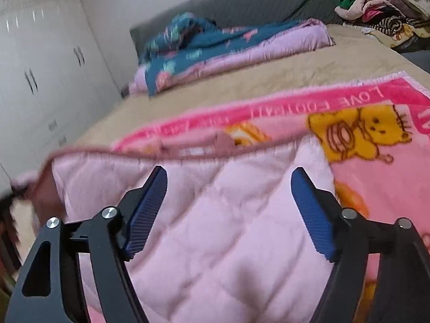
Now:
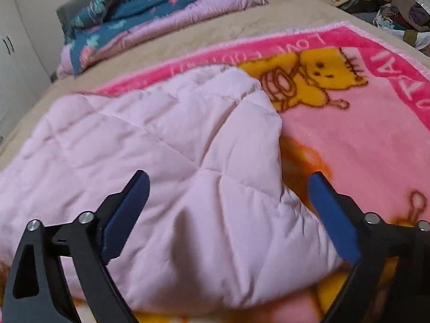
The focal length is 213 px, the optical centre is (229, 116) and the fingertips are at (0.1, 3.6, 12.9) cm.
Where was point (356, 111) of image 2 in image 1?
[398, 165]
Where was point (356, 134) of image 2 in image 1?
[394, 186]
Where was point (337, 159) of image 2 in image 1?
[375, 204]
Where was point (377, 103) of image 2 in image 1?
[416, 159]
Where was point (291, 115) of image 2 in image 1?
[348, 165]
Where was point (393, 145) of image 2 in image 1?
[420, 196]
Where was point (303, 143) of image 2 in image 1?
[354, 190]
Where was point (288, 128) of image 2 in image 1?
[344, 176]
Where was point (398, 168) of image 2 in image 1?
[419, 215]
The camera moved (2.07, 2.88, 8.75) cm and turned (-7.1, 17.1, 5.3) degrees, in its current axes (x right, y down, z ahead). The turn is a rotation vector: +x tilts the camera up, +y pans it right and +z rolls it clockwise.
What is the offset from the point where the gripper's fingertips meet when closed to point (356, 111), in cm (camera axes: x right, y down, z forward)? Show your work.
In image 1: (398, 165)
Lens distortion: too large to triangulate
Depth ≈ 24.7 cm
Right of the camera ≈ 17.1 cm
Down from the camera ≈ -0.6 cm
From the fingertips = (right, down, depth) - fingertips = (17.1, -0.6, 24.7) - (0.1, 3.6, 12.9) = (17.0, -4.2, 11.8) cm
Would closing now pinch that exact spot? no
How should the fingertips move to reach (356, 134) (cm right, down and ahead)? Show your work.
In image 1: (394, 186)
Lens distortion: too large to triangulate
Depth ≈ 22.0 cm
Right of the camera ≈ 15.2 cm
Down from the camera ≈ 2.2 cm
From the fingertips = (right, down, depth) - fingertips = (15.2, 2.2, 22.0) - (0.1, 3.6, 12.9) = (15.1, -1.4, 9.1) cm
Would closing now pinch that exact spot? no
